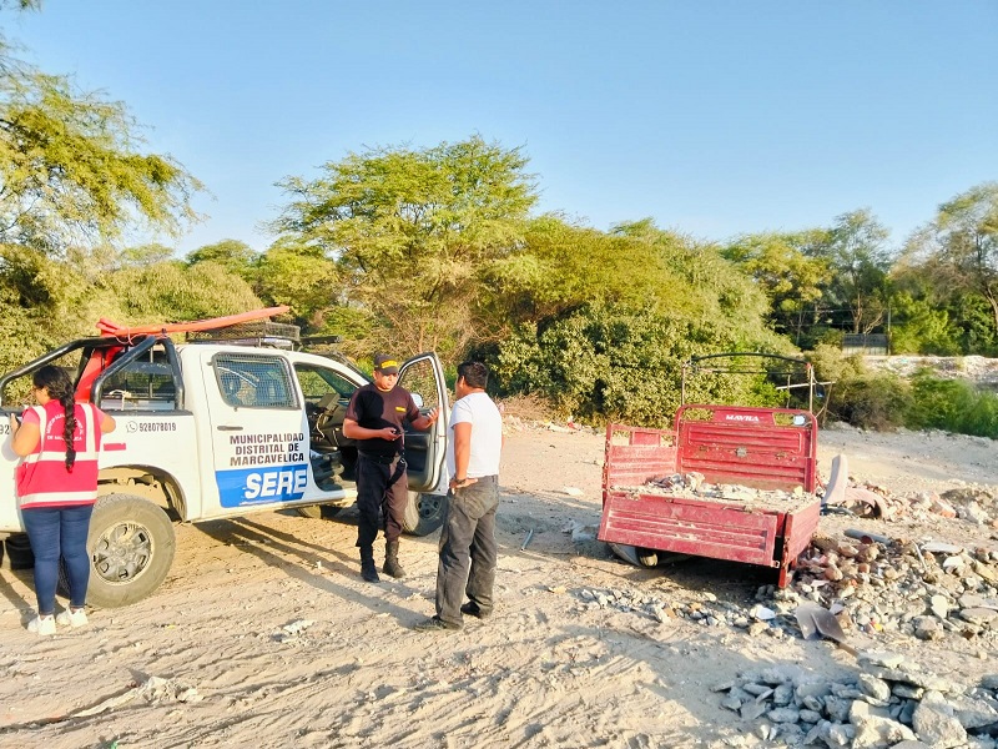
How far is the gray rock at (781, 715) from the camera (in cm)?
368.9
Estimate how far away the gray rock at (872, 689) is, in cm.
365.2
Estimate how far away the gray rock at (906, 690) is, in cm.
361.8
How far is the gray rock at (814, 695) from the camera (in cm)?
382.0
